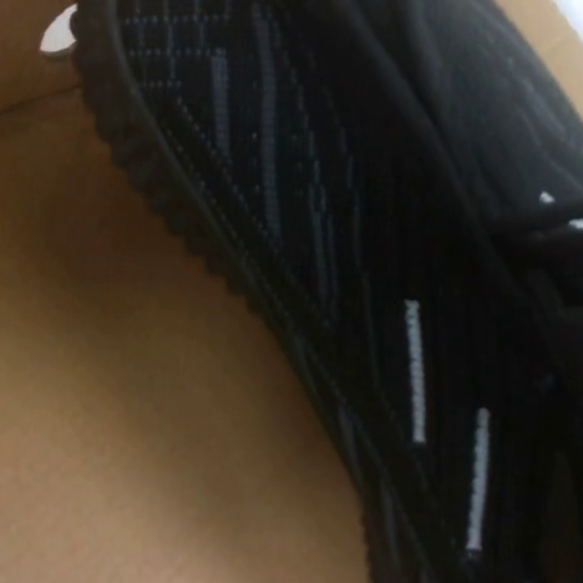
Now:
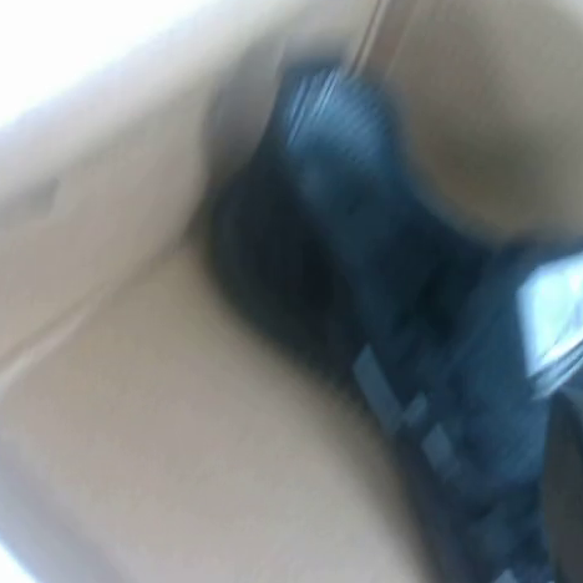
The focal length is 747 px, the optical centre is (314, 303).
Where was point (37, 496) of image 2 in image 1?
out of view
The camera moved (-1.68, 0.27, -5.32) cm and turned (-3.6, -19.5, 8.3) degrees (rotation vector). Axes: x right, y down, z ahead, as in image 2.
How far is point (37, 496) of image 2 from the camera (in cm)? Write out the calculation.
Same point in image 1: out of view, so can't triangulate
Depth ≈ 25.6 cm
